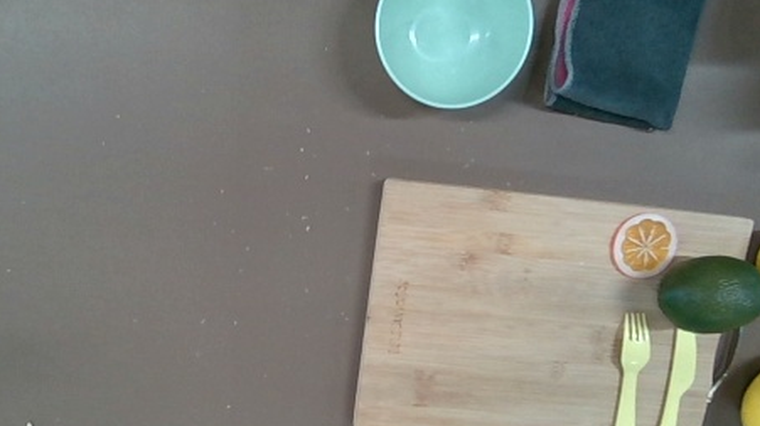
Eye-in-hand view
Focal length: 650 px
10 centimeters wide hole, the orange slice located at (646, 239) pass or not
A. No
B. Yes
B. Yes
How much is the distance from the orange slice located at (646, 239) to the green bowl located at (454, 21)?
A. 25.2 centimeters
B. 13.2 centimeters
A. 25.2 centimeters
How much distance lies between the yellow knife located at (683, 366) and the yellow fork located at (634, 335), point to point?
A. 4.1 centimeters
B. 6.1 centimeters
B. 6.1 centimeters
